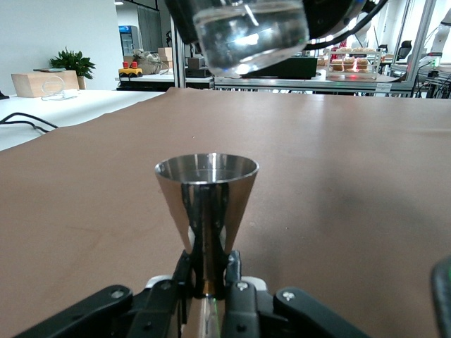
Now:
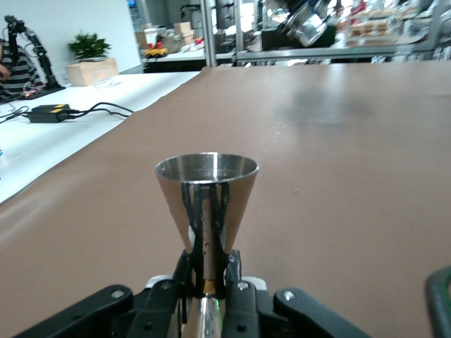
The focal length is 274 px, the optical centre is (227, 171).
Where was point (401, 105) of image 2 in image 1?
[382, 139]
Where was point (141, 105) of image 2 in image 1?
[74, 121]
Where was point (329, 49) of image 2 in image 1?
[310, 81]
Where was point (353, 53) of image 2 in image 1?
[334, 87]
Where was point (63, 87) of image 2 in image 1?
[7, 96]
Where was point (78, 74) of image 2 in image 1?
[26, 84]
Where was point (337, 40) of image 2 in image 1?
[318, 73]
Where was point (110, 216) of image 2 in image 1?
out of view
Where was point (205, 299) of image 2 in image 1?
moved
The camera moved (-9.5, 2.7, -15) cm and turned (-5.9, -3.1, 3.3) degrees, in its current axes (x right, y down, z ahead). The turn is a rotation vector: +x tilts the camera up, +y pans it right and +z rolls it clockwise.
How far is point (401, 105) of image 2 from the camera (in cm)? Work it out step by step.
Same point in image 1: (382, 139)
Lens distortion: small
Corrected for the turn = (382, 139) rotated by (5.9, 3.1, -3.3) degrees = (402, 99)
Parallax in y = 99 − 105 = -6 px, too small to triangulate
Depth ≈ 68.3 cm
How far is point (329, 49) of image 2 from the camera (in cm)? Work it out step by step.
Same point in image 1: (310, 81)
Lens distortion: small
Corrected for the turn = (310, 81) rotated by (5.9, 3.1, -3.3) degrees = (324, 41)
Parallax in y = 41 − 49 = -8 px, too small to triangulate
Depth ≈ 174.1 cm
